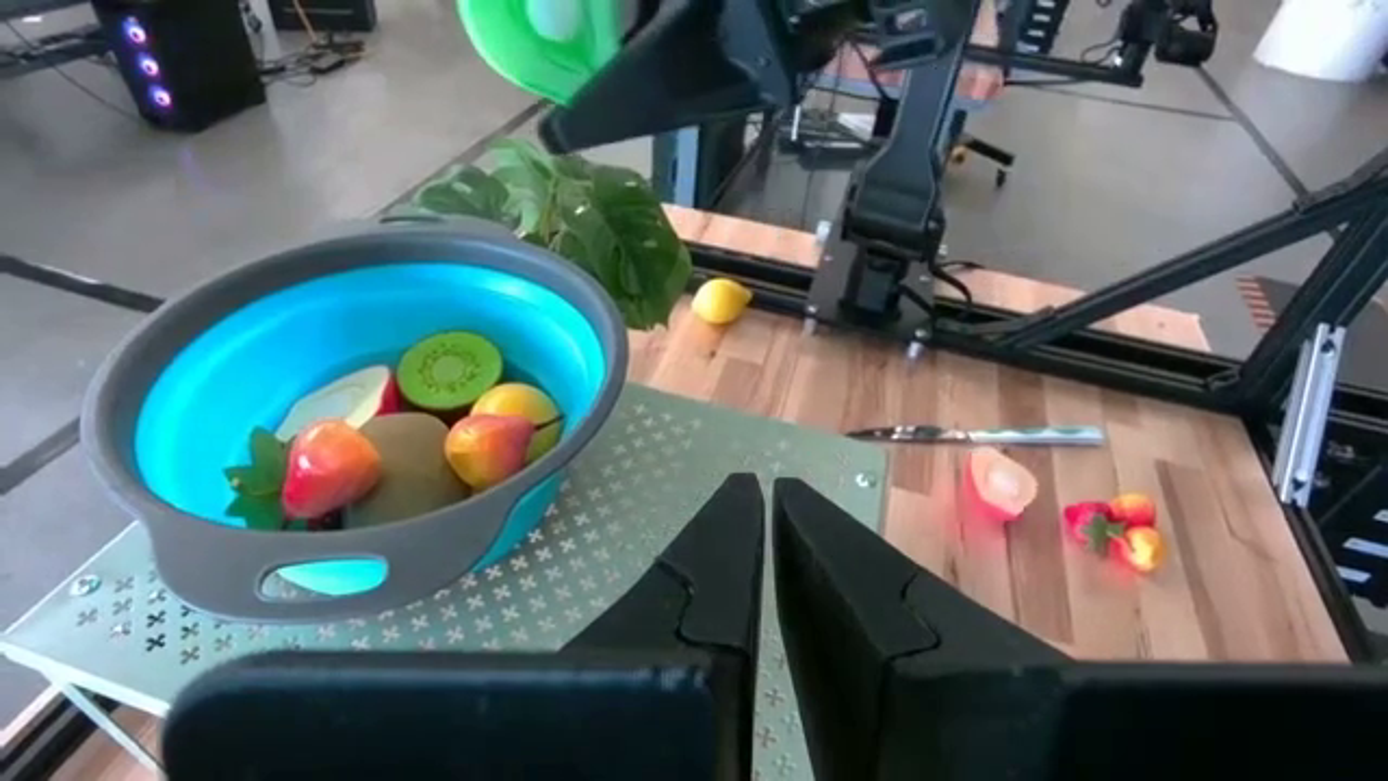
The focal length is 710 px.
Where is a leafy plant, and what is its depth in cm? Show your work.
Position in the image: (575, 205)
Edge pixels: (469, 167), (687, 277)
Apparent size = √((687 − 469)² + (277 − 167)²) = 244 px
Real size ≈ 15.5 cm
Depth = focal length × real size / apparent size = 710 × 15.5 / 244 = 45.1 cm
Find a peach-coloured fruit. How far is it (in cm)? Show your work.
Position in the image: (335, 458)
Edge pixels: (330, 421), (330, 510)
Apparent size = 510 − 421 = 89 px
Real size ≈ 3.2 cm
Depth = focal length × real size / apparent size = 710 × 3.2 / 89 = 25.5 cm
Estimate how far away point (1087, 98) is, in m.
4.04
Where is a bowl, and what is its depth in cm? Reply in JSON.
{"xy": [319, 311], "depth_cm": 34.0}
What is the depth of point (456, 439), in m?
0.28
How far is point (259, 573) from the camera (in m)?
0.20
